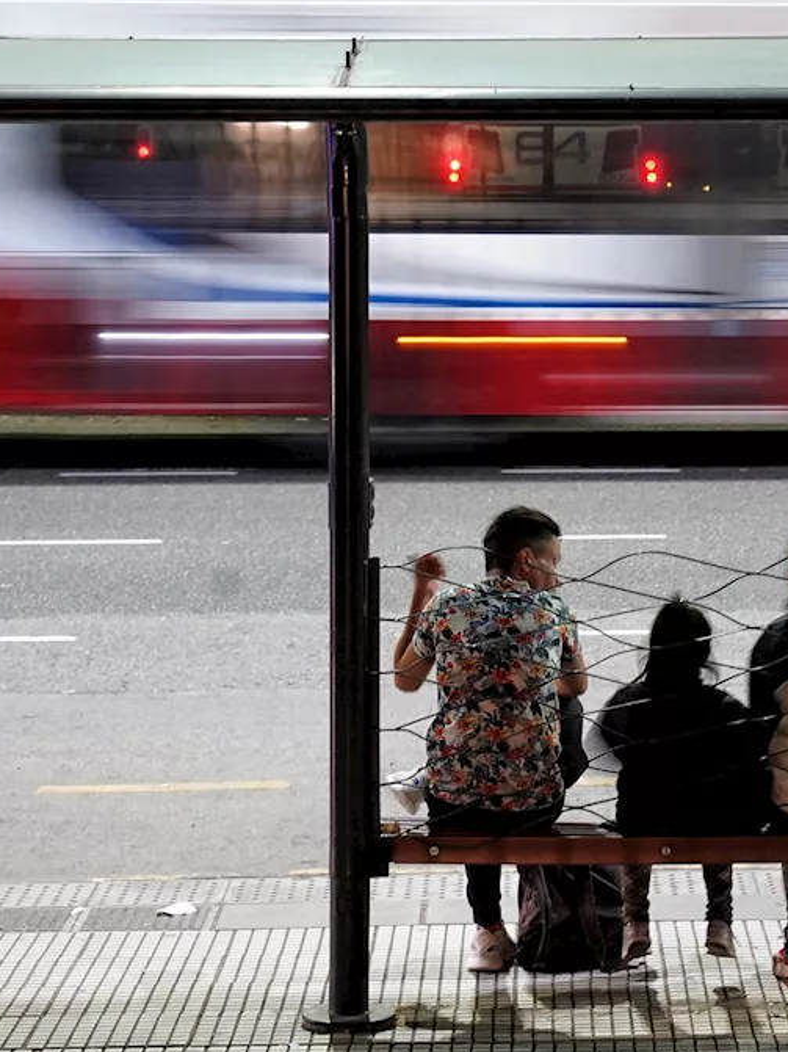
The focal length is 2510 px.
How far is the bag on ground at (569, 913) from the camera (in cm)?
657.0
